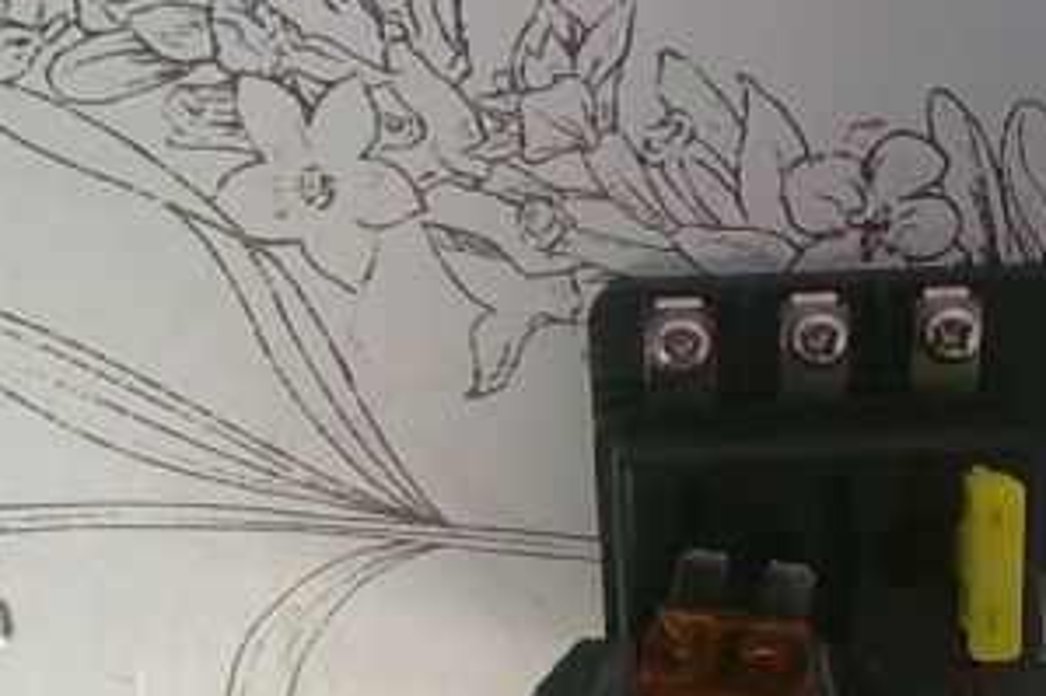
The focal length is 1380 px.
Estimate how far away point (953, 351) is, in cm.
15.3
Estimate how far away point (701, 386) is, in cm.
15.2
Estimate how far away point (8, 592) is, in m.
0.160
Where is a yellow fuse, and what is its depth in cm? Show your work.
Position in the image: (988, 547)
Endpoints: (993, 470), (993, 662)
Apparent size = 662 - 470 = 192 px
Real size ≈ 2.0 cm
Distance from the camera = focal length · real size / apparent size = 1380 · 2.0 / 192 = 14.4 cm
